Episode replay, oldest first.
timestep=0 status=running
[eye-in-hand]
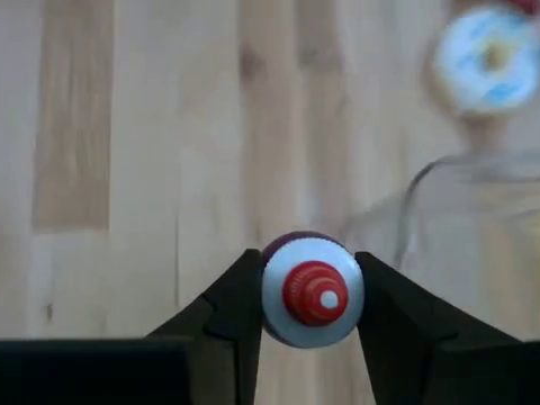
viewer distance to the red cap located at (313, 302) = 8.3 cm
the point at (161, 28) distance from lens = 26.6 cm
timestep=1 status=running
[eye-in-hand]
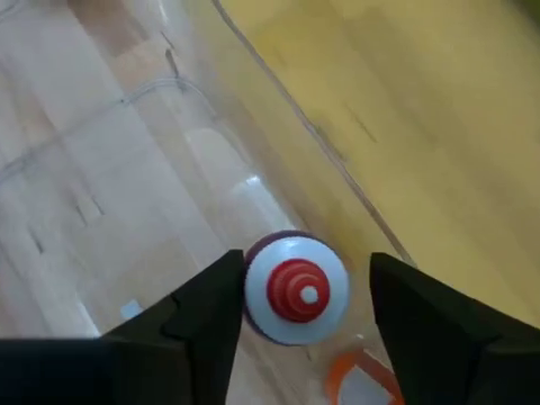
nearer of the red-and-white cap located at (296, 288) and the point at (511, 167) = the red-and-white cap located at (296, 288)
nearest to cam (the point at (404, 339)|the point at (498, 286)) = the point at (404, 339)
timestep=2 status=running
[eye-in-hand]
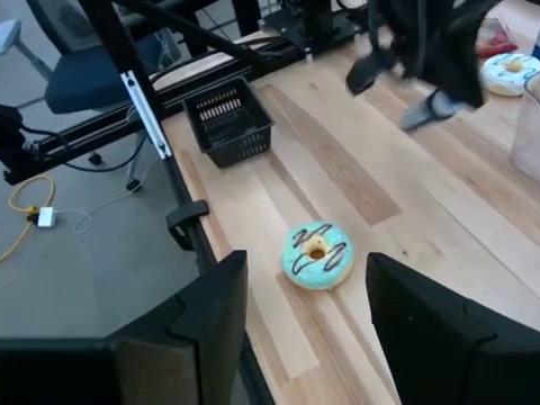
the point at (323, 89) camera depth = 64.7 cm
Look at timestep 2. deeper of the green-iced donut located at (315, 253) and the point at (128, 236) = the point at (128, 236)
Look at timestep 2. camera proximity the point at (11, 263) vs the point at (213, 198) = the point at (213, 198)
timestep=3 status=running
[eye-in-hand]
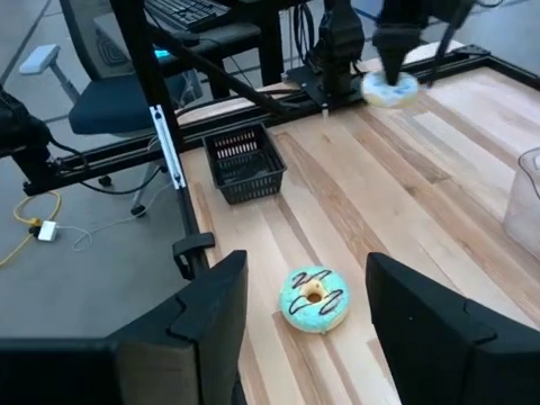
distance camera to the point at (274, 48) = 115.1 cm
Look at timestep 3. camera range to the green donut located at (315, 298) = 42.5 cm
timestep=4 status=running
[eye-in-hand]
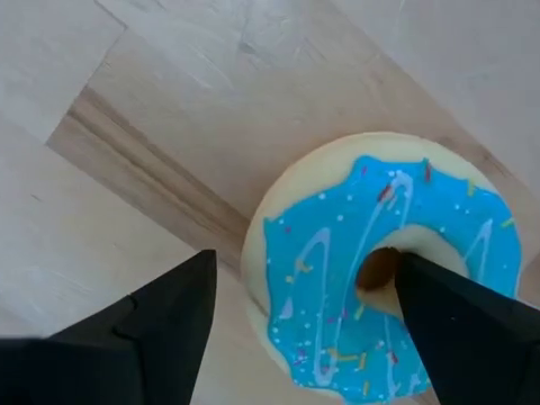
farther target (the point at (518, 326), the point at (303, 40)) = the point at (303, 40)
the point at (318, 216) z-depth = 9.6 cm
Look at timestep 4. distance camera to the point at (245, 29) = 11.0 cm
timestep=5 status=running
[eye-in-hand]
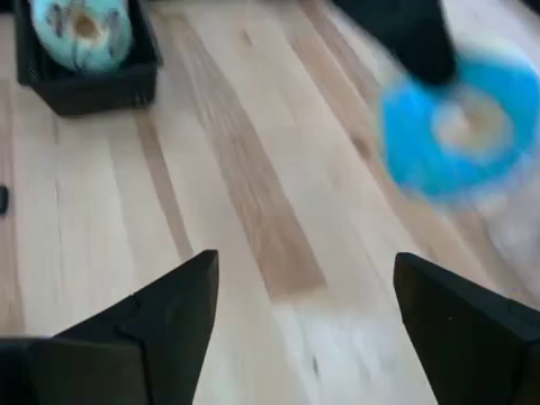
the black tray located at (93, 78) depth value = 30.8 cm
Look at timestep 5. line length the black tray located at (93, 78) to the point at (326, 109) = 22.3 cm
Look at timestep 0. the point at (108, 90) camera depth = 25.3 cm
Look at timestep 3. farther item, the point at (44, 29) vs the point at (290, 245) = the point at (44, 29)
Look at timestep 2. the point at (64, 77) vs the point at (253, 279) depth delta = 127.6 cm
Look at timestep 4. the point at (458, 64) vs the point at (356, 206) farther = the point at (458, 64)
